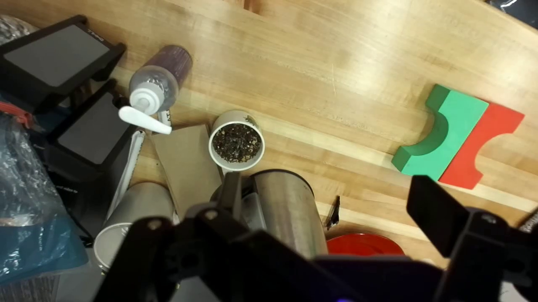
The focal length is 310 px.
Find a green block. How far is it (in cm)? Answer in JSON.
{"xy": [423, 158], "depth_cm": 50.9}
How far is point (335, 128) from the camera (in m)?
0.507
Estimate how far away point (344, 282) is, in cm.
8.2
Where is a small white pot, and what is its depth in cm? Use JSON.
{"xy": [236, 116], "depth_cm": 44.1}
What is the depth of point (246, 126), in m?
0.446
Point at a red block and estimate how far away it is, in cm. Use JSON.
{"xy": [499, 122], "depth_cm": 49.3}
